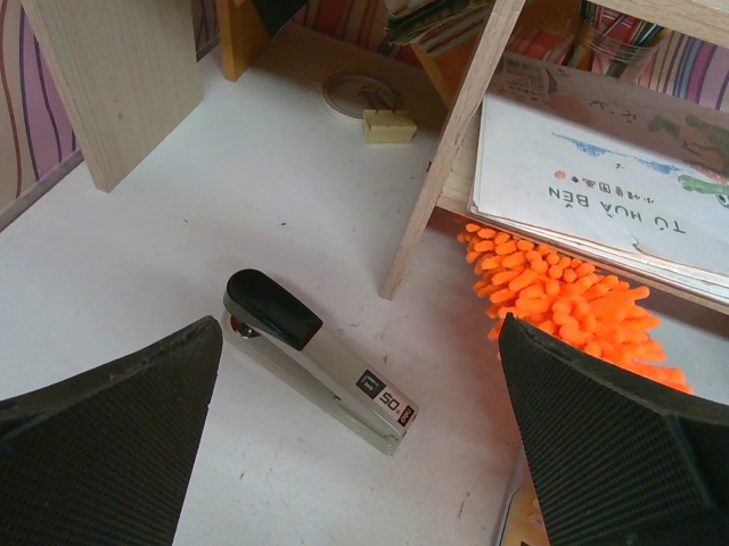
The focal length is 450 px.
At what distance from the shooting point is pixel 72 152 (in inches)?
17.46

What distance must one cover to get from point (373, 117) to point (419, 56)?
8.1 centimetres

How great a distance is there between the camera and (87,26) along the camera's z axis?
0.285 m

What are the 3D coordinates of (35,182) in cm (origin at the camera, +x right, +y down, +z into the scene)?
(-30.8, -8.4, 41.4)

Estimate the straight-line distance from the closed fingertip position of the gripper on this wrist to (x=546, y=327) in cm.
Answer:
13.7

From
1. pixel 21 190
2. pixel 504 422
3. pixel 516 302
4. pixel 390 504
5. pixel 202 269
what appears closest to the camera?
pixel 516 302

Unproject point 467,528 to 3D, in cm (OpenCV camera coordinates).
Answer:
(6.4, 15.9, 27.5)

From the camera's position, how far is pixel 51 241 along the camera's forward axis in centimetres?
33.5

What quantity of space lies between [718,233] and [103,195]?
0.443 metres

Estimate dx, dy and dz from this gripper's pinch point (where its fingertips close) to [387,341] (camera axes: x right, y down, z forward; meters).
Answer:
(0.019, 0.035, 0.191)

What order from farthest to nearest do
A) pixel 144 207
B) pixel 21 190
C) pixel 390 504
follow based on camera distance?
pixel 21 190
pixel 144 207
pixel 390 504

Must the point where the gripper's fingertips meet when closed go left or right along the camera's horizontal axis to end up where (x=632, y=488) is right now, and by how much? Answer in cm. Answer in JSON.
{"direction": "right", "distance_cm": 4.6}

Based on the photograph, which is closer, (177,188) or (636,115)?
(636,115)

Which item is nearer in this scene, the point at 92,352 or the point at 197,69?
the point at 92,352

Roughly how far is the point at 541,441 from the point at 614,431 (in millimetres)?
37

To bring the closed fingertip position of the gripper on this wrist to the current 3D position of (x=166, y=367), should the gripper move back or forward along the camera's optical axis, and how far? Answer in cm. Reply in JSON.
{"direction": "back", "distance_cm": 3.9}

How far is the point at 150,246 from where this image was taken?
34.9cm

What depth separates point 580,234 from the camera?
0.247 m

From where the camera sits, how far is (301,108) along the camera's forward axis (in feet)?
1.582

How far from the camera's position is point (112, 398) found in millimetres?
88

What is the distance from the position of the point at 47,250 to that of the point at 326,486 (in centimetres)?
26.5

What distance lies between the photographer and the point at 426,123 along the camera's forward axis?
0.507m

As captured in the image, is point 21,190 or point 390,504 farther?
point 21,190

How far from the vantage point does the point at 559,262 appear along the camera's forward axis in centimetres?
25.8

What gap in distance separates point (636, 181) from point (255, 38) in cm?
41.8

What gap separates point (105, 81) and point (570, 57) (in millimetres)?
416

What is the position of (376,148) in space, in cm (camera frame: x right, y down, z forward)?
(1.2, -13.0, 46.6)
